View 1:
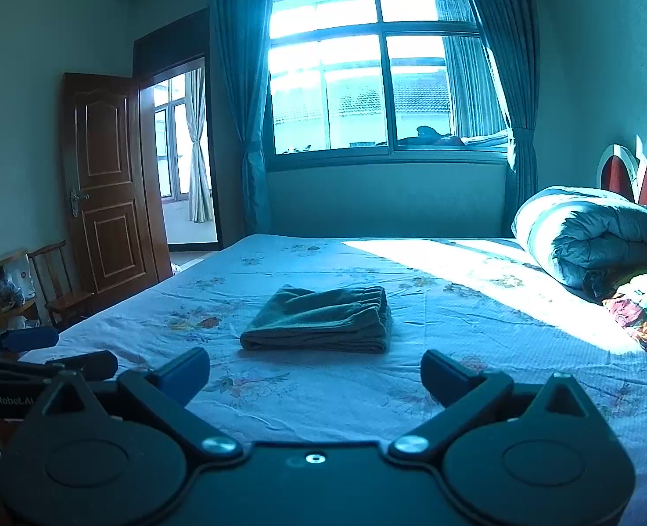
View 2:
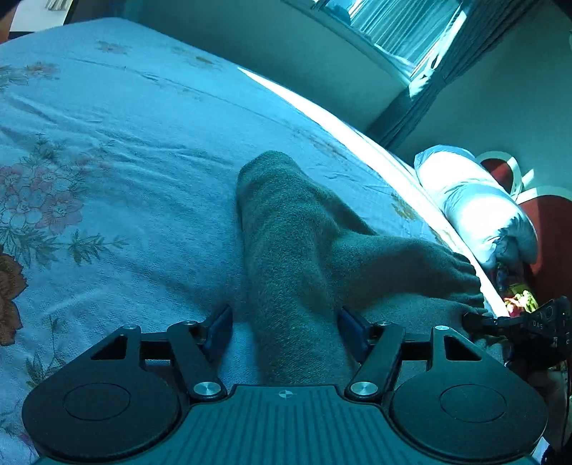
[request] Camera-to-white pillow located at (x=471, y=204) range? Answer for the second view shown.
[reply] Seen from the camera, the white pillow located at (x=471, y=204) lies at a depth of 0.75 m.
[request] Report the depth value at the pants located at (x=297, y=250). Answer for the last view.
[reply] Along the camera's viewing axis, the pants located at (x=297, y=250) are 0.14 m out.
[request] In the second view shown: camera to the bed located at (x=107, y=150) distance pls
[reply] By my estimate, the bed located at (x=107, y=150) is 0.16 m from the camera.
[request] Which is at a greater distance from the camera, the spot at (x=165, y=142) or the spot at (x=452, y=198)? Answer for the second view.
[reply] Of the pair the spot at (x=165, y=142) and the spot at (x=452, y=198), the one farther out is the spot at (x=452, y=198).
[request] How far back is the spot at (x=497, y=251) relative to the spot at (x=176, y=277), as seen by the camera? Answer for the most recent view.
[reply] Depth-wise, the spot at (x=497, y=251) exceeds the spot at (x=176, y=277) by 0.53 m.
